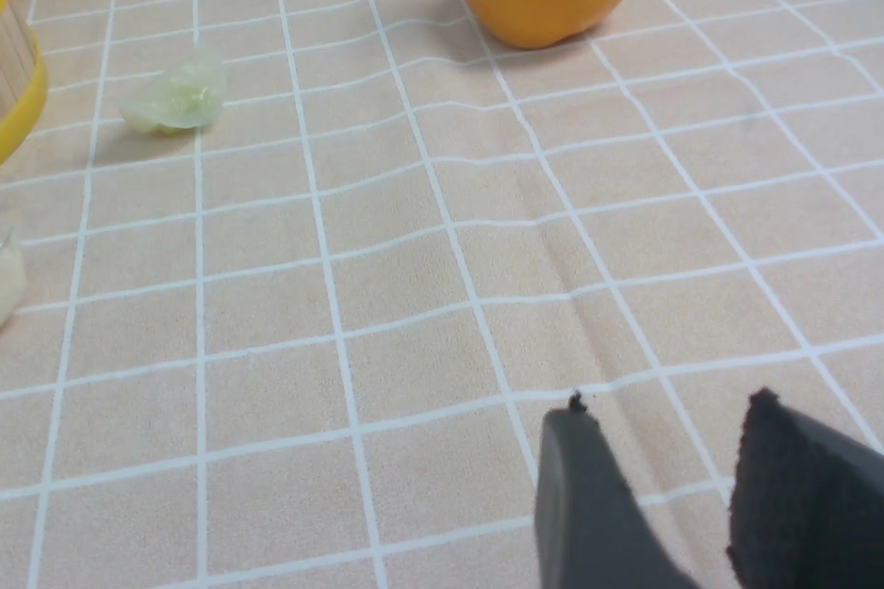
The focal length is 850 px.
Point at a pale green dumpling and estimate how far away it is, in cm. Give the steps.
Location: (174, 105)
Endpoints: (161, 74), (201, 126)
Apparent size = sqrt((201 - 161)**2 + (126 - 74)**2) = 66 px
Real size ~ 3.2 cm
Distance = focal length * real size / apparent size = 850 * 3.2 / 66 = 41.2 cm
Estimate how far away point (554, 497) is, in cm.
9.3
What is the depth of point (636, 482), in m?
0.239
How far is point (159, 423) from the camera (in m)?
0.274
